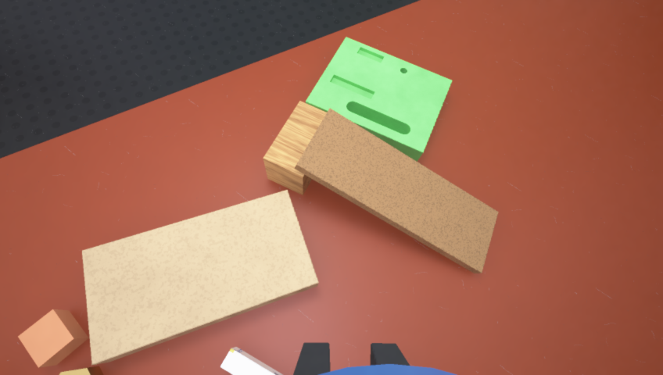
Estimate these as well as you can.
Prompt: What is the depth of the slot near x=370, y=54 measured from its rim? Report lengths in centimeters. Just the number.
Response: 0.6

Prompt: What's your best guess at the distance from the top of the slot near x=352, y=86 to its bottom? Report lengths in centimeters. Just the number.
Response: 0.6

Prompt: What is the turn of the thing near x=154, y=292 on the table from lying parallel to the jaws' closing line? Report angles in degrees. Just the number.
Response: 20

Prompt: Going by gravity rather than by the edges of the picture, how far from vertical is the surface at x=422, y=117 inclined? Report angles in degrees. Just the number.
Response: 90

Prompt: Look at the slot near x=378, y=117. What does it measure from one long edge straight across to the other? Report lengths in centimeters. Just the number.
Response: 1.8

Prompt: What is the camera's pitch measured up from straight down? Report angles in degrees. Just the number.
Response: 23

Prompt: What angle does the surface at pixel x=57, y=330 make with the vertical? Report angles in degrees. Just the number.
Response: 90

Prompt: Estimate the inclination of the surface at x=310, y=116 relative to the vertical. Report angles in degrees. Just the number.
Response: 90

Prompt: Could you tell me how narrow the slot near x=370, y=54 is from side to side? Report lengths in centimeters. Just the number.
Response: 1.3

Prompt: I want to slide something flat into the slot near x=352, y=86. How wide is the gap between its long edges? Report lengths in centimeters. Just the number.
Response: 1.4

